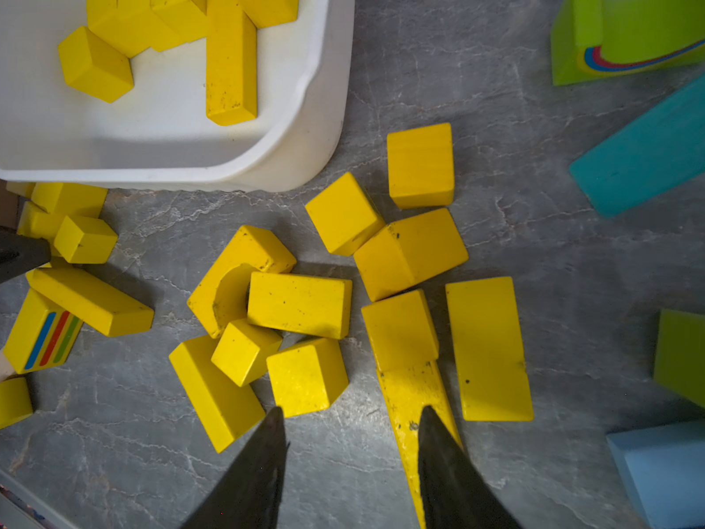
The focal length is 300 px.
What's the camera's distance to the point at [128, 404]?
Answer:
Around 8.9 inches.
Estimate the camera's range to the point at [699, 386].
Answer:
Around 4.4 inches.
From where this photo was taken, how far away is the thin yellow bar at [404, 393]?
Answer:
Around 5.9 inches.
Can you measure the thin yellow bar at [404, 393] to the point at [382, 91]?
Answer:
Around 6.2 inches.
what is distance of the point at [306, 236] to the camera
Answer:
Around 7.3 inches.
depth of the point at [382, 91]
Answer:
Around 6.8 inches.
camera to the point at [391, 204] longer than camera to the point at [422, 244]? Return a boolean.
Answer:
True
